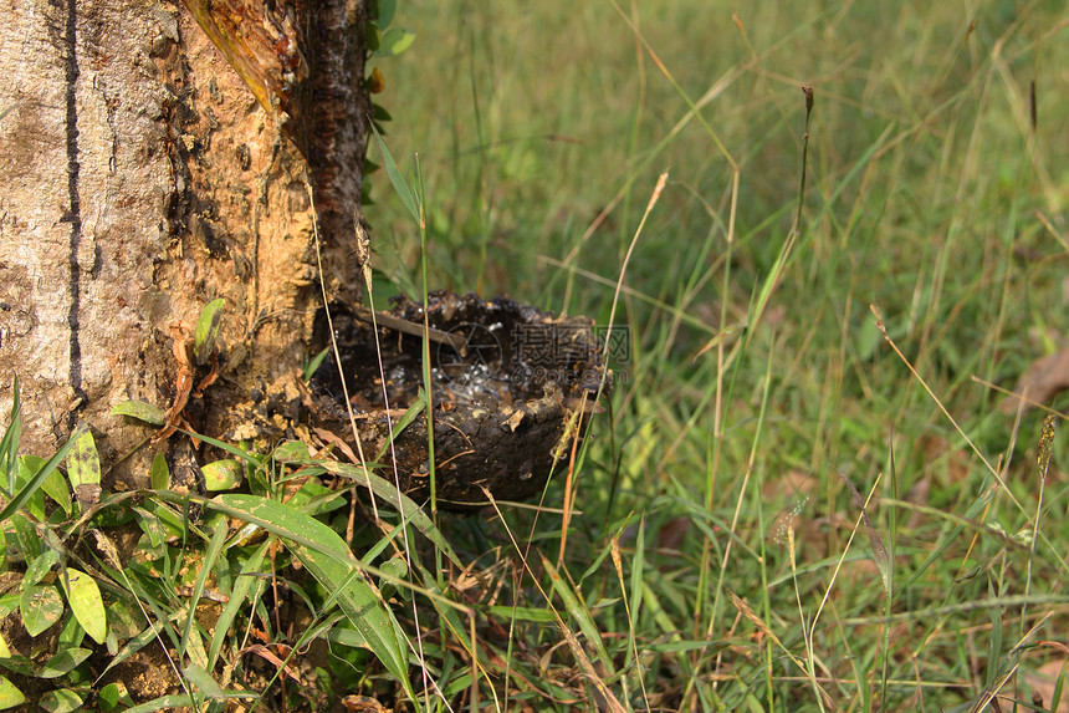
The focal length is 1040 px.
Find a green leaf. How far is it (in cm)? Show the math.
Position in the image: (330, 574)
Edge pixels: (243, 494), (412, 693)
Span in pixels = sqrt((412 - 243)^2 + (693 - 494)^2) = 261 px
True span: about 14.0 cm
Distance = focal length * true span / span in pixels = 1040 * 14.0 / 261 = 55.8 cm
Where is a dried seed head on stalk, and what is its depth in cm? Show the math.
Position in the image: (1046, 444)
Edge pixels: (1041, 477), (1050, 413)
Span in pixels = sqrt((1050 - 1041)^2 + (477 - 413)^2) = 65 px
True span: about 3.4 cm
Distance = focal length * true span / span in pixels = 1040 * 3.4 / 65 = 54.4 cm
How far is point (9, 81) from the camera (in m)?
0.536
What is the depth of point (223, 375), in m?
0.603
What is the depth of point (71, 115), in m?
0.548
